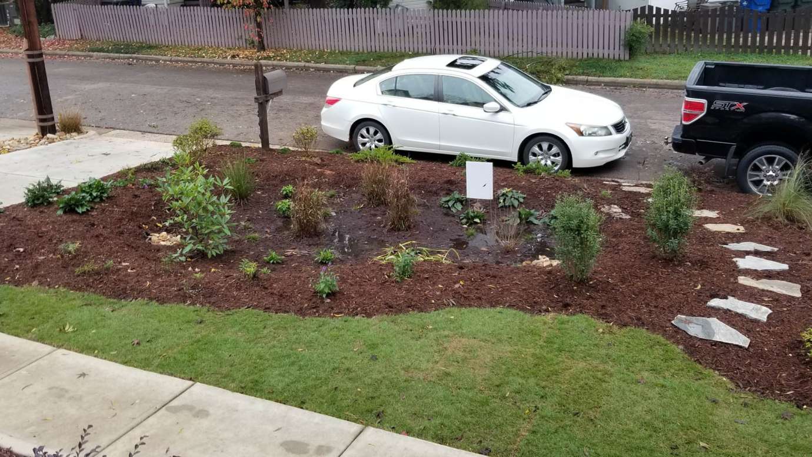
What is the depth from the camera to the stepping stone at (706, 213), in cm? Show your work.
Opposite edges: (693, 213), (719, 214)
Physical size parallel to the image plane ≈ 29.2 cm
Apparent size = sqrt((719 - 693)^2 + (214 - 213)^2) = 26 px
Focal length ≈ 740 px
Distance = focal length * physical size / apparent size = 740 * 29.2 / 26 = 831.1 cm
